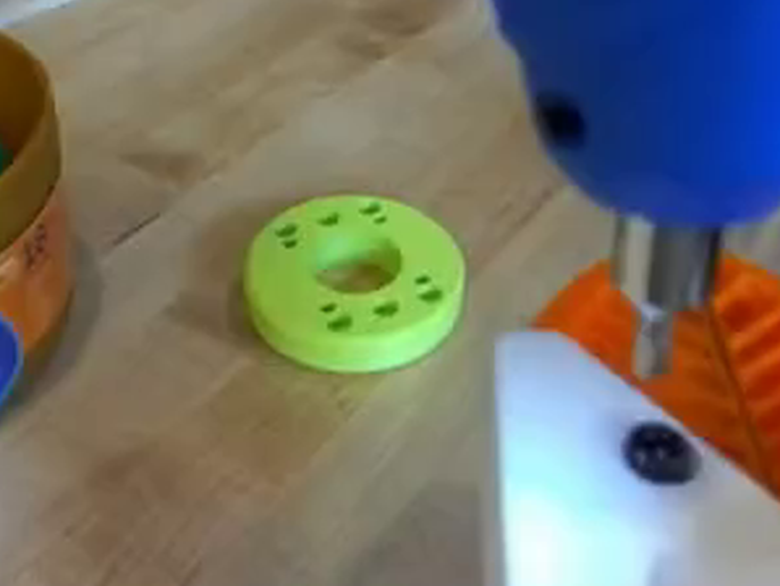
the yellow-green round disc at 357,265 breadth - 8.6 centimetres
